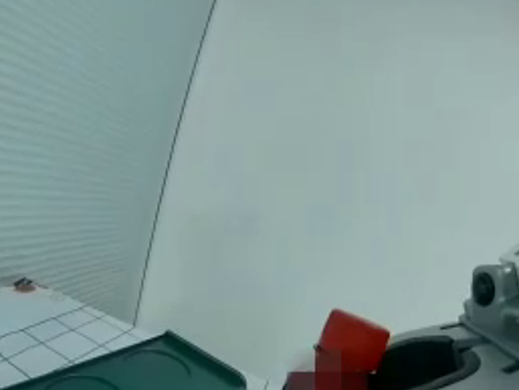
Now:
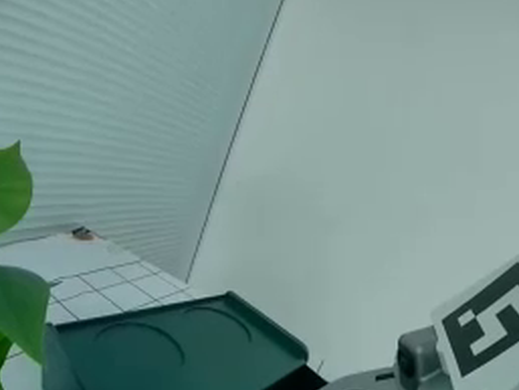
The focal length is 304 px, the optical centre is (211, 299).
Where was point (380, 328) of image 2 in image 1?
hidden
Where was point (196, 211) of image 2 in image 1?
[138, 246]
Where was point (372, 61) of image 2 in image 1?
[292, 88]
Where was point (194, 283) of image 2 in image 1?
[140, 320]
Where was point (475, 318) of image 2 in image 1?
moved
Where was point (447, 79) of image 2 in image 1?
[364, 97]
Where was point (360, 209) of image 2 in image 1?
[294, 228]
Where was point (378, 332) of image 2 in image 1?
hidden
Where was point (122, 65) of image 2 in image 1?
[50, 116]
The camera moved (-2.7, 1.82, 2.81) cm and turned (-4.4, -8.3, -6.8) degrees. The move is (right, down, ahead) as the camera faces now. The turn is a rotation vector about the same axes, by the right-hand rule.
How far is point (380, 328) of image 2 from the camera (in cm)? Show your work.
In image 1: hidden, so can't triangulate
Depth ≈ 96.4 cm
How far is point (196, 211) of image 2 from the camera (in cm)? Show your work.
In image 1: (138, 246)
Lens distortion: small
Without the rotation = (138, 246) rotated by (4.4, 8.3, 6.8) degrees = (190, 217)
Disparity in x = 190 - 196 = -6 px, too small to triangulate
Depth ≈ 109.0 cm
